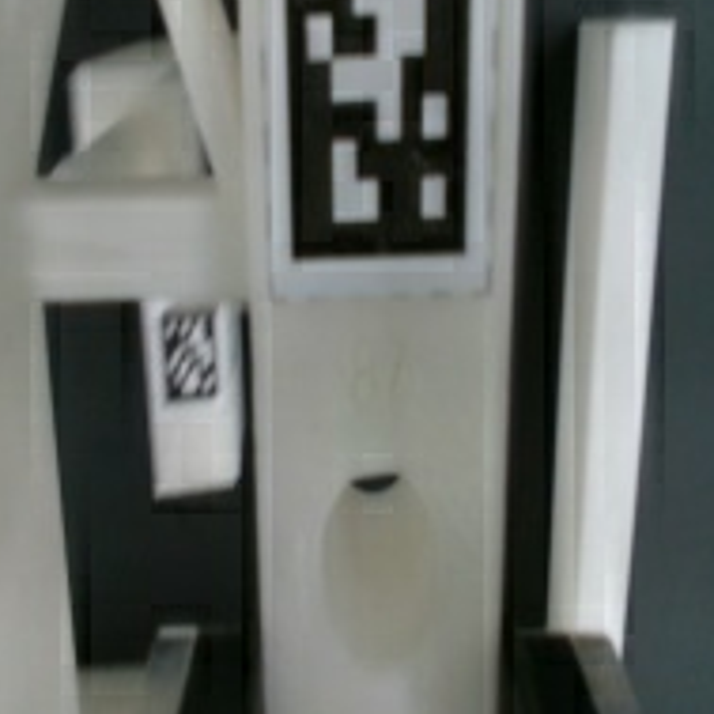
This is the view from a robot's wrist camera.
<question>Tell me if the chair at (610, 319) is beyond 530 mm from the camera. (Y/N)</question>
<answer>N</answer>
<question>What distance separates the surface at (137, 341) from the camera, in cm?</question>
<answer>It's 24.8 cm away.</answer>
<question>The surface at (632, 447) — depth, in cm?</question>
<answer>It's roughly 23.4 cm from the lens.</answer>
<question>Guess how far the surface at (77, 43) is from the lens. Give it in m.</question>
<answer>Its depth is about 0.225 m.</answer>
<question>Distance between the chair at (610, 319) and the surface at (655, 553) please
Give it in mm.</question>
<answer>90 mm or so.</answer>
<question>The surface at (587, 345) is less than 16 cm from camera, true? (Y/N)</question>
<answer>N</answer>
